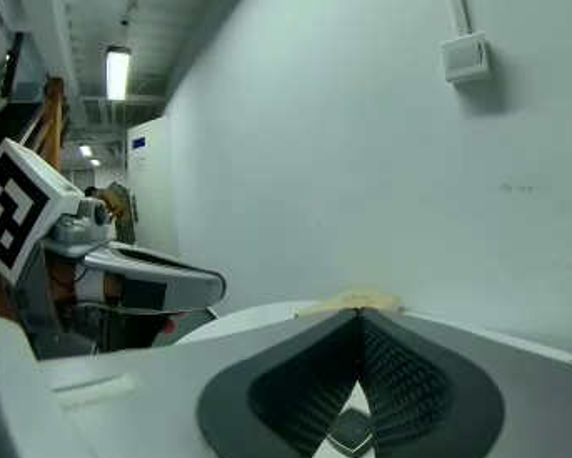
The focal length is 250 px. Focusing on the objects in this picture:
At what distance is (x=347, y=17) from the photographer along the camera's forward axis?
1.873 feet

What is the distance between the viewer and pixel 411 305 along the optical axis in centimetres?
58.9

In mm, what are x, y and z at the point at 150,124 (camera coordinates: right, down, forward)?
(-1719, -1209, 2960)

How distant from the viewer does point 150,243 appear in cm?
318.1

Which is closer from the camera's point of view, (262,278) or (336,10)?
(336,10)

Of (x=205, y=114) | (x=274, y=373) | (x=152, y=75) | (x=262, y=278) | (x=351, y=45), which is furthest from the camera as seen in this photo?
(x=152, y=75)

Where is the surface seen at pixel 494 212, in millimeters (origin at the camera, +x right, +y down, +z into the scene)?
(398, -21, 379)

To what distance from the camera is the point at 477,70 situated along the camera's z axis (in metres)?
0.31

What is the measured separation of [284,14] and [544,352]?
132.4cm

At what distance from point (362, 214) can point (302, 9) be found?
77.4 cm

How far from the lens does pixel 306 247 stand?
0.92 m

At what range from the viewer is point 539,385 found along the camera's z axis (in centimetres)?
4.0

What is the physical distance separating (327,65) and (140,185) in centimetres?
312.0

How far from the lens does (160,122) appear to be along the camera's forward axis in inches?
112.61

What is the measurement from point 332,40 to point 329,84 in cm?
14.1

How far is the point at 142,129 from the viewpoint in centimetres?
304.4

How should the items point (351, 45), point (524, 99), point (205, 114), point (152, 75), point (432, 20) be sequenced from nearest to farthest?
point (524, 99) < point (432, 20) < point (351, 45) < point (205, 114) < point (152, 75)

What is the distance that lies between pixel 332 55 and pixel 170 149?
2.54m

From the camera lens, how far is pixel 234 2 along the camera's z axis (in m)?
1.19

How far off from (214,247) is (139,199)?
1987mm

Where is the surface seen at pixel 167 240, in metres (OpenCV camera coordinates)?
(-1.373, 0.153, 3.004)

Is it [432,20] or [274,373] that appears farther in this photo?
[432,20]

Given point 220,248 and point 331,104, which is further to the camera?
point 220,248
